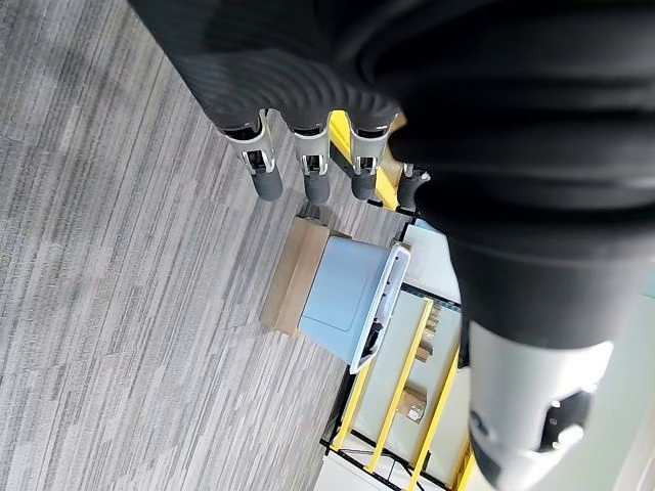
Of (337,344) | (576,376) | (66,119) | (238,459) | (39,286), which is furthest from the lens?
(238,459)

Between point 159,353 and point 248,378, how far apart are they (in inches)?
19.50

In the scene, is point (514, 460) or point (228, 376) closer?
point (514, 460)

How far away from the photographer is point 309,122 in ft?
0.368

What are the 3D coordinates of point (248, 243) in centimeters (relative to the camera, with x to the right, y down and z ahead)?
(-26.1, -6.0, 96.5)

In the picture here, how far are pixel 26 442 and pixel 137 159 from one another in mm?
578

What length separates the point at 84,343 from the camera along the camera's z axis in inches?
25.32

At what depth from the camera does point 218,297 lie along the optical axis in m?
0.934

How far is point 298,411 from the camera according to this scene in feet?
6.126

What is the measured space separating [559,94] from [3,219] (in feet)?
2.180

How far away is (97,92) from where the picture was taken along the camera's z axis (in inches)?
19.56

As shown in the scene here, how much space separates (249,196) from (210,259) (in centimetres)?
20.3

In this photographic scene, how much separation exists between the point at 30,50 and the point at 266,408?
143.6 centimetres

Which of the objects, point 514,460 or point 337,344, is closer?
point 514,460

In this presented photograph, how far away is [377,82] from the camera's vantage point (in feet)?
0.205

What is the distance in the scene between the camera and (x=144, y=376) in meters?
0.804

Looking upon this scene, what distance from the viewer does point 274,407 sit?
156.4cm

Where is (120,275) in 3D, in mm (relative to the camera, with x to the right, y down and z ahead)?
(-437, 24, 655)

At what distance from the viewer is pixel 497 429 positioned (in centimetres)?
7.4

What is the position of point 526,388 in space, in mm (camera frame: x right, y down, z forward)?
(40, 26, 66)

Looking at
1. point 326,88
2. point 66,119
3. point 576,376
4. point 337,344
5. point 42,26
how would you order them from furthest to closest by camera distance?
point 337,344, point 66,119, point 42,26, point 326,88, point 576,376

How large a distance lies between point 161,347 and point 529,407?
2.985ft

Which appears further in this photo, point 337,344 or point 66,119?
point 337,344
